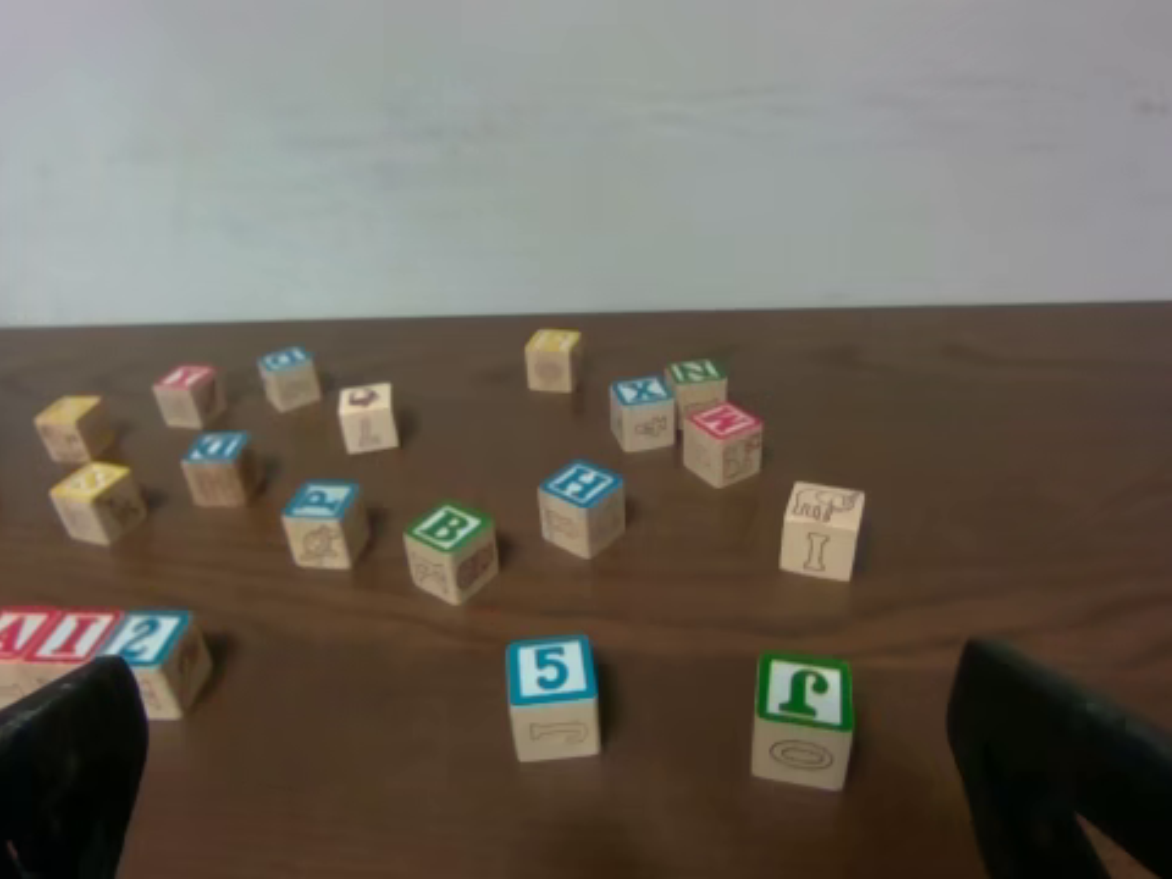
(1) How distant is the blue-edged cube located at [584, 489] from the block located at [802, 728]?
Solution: 5.9 inches
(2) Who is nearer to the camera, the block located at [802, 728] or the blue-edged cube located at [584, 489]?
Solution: the block
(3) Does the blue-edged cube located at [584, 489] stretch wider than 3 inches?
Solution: no
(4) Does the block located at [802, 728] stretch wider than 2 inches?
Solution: no
